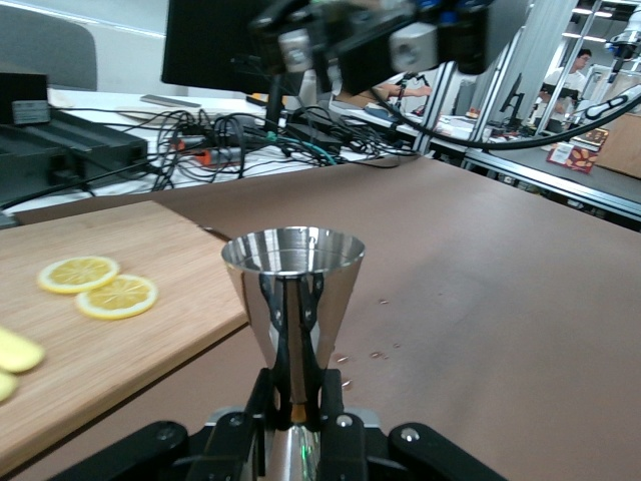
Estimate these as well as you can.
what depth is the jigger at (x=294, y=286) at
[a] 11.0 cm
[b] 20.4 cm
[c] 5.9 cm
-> [a]
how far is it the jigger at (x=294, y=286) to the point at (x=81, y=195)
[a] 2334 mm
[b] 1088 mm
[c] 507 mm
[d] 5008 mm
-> [c]
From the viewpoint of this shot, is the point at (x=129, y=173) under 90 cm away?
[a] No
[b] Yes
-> [b]
